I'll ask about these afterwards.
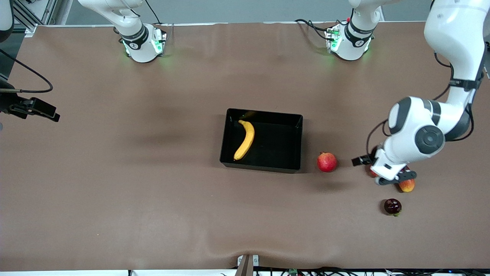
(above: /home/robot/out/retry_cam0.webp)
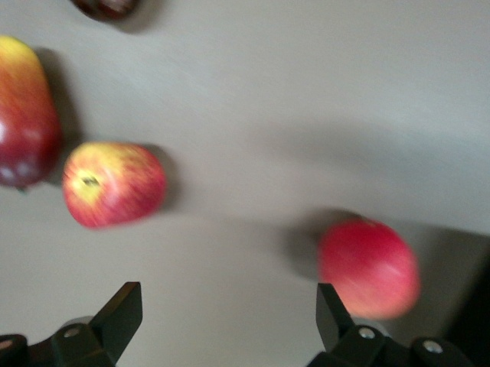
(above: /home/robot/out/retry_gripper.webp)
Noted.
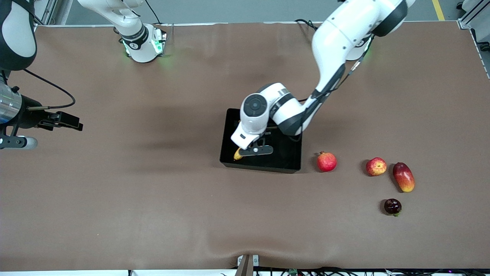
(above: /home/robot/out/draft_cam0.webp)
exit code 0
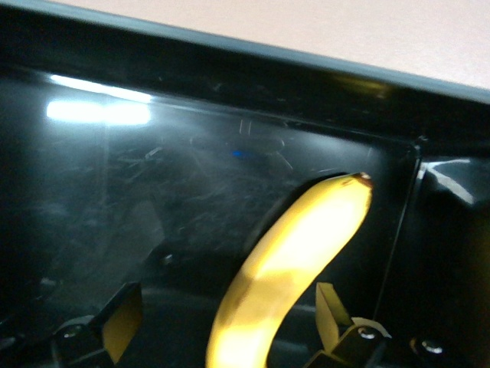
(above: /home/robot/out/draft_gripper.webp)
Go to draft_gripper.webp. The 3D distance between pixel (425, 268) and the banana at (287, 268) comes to 89 millimetres.
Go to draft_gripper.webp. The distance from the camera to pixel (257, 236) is 201 millimetres.
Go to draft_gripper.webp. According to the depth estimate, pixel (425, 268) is 181 millimetres from the camera.
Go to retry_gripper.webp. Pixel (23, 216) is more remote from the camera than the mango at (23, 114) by 74 millimetres.
